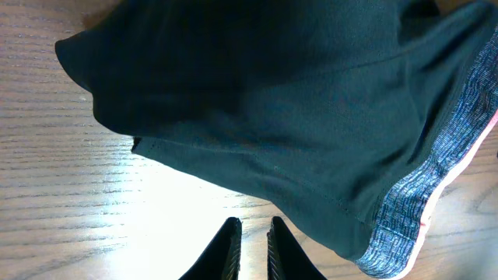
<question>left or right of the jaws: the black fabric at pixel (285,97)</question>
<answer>The answer is right.</answer>
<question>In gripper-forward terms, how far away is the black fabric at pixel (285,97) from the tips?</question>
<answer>Around 8.8 centimeters to go.</answer>
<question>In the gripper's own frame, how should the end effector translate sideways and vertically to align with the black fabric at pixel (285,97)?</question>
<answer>It's 2.3 centimeters right and 2.5 centimeters up in the gripper's frame.</answer>
